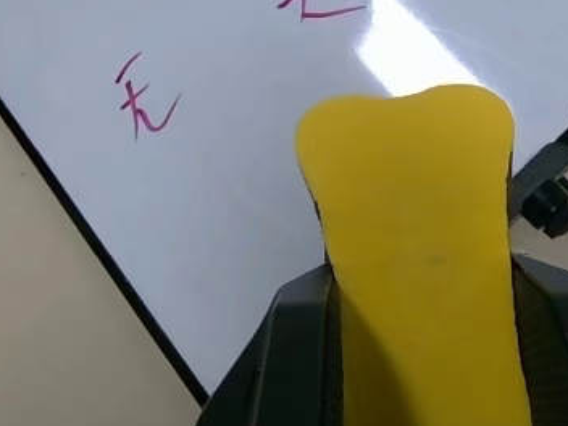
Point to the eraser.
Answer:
(412, 179)

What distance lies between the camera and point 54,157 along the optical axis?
255 millimetres

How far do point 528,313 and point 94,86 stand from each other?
0.206 metres

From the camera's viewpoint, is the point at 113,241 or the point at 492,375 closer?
the point at 492,375

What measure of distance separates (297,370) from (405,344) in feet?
0.082

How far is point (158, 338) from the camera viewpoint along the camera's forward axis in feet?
0.744

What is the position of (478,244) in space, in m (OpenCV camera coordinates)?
(0.029, 0.005, 0.092)

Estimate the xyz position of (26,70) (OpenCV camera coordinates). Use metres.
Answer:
(-0.101, -0.057, 0.266)

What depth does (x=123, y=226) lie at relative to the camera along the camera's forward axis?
238 mm

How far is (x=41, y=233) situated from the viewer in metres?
0.248

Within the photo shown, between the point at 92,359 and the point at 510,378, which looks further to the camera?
the point at 92,359

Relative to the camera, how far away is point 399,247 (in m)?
0.093

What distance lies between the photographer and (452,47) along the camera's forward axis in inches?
7.77

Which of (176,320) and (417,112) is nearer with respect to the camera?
(417,112)

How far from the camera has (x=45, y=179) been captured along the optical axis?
25.6cm

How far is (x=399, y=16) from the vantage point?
0.676 feet

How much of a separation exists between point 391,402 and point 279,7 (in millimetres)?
168

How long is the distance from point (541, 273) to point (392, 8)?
0.142 m
